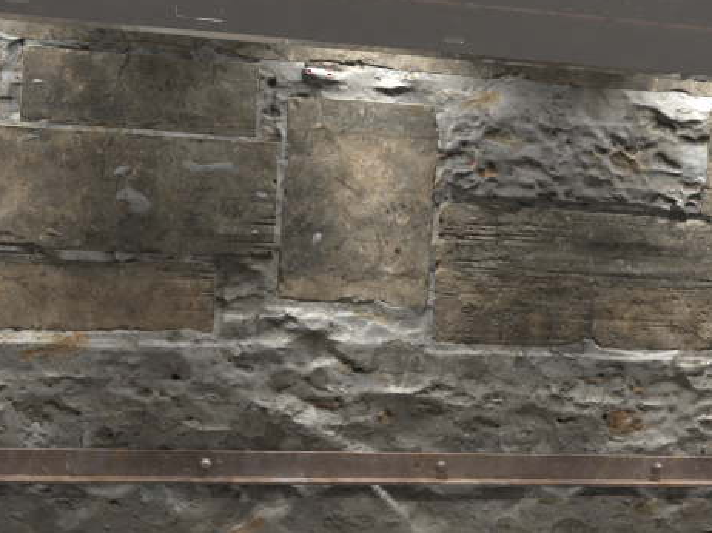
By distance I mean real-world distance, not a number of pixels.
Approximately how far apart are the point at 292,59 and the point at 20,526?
1.21m

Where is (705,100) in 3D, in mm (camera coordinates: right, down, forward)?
(865, -411, 3371)

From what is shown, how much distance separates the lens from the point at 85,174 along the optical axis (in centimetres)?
303

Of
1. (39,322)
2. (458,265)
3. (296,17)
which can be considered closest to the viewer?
(296,17)

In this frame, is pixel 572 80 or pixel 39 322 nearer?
pixel 39 322

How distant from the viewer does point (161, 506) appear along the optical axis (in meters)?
3.12

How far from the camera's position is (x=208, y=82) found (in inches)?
122

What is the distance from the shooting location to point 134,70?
3049 millimetres

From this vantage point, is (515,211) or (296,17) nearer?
(296,17)

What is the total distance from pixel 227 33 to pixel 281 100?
1562mm

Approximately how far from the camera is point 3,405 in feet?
9.92

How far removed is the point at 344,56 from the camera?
3.16 meters

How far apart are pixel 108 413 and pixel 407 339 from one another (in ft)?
2.34

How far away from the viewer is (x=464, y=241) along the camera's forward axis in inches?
128

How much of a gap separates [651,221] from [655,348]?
32 centimetres

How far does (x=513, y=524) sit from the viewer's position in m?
3.33

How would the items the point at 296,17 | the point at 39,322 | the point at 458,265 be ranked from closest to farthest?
1. the point at 296,17
2. the point at 39,322
3. the point at 458,265

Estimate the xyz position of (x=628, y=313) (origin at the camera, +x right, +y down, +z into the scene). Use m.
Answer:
(0.67, 0.12, 3.36)

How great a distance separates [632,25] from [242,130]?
1554 mm

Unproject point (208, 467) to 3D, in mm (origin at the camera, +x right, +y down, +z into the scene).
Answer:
(-333, 456, 3103)

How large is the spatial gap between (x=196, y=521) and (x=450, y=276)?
82 cm

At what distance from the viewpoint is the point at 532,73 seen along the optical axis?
326 centimetres

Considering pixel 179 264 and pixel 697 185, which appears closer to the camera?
pixel 179 264
